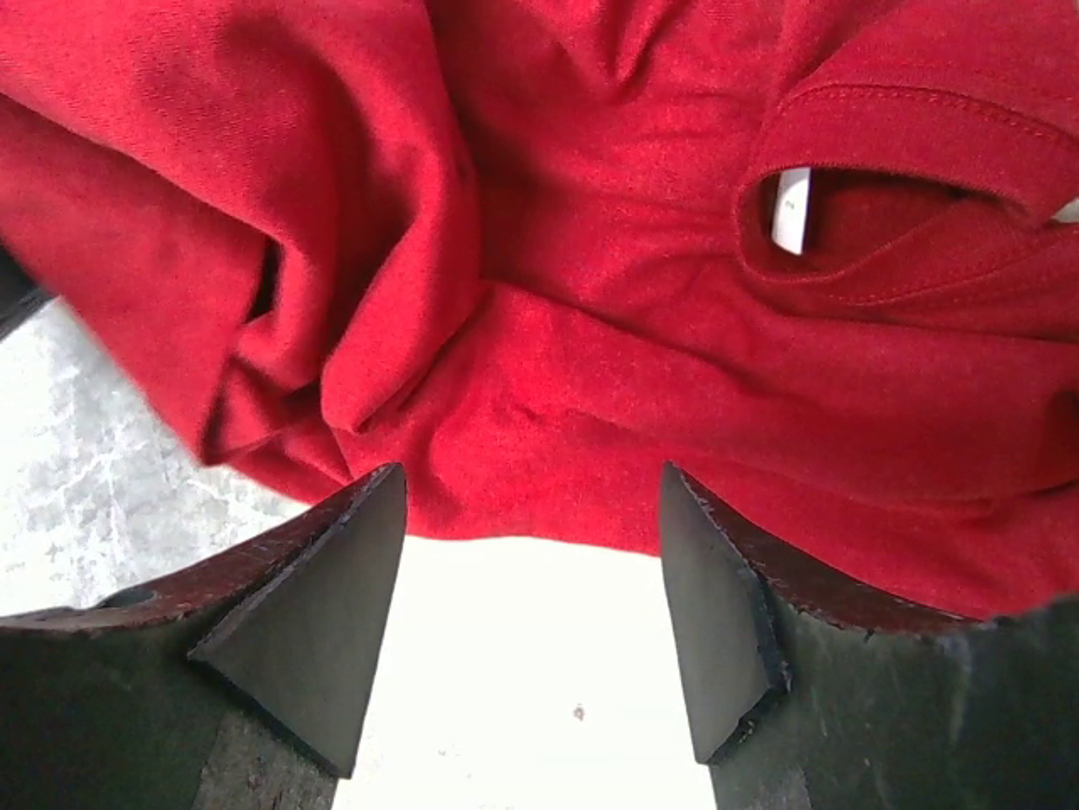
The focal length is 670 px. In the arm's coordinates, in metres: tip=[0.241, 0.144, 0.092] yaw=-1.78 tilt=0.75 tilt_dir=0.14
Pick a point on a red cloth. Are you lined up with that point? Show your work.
Red cloth: pixel (530, 299)
Where the gripper would land if lowered vertically: (598, 427)
Error right in the image ≈ -0.023 m
Error up in the image ≈ 0.039 m
Image right, in the arm's axes = (cos(yaw), sin(yaw)) = (cos(-1.78), sin(-1.78)) = (-0.208, -0.978)
Image up, in the arm's axes = (-sin(yaw), cos(yaw)) = (0.978, -0.208)
Move = error right × image right + error up × image up = -0.023 × (-0.208, -0.978) + 0.039 × (0.978, -0.208) = (0.043, 0.014) m
Goal = tip + move = (0.241, 0.144) + (0.043, 0.014) = (0.284, 0.158) m
Distance to move = √(0.043² + 0.014²) = 0.045 m
Lined up (within 0.02 m)? 0.045 ≥ 0.02, so no
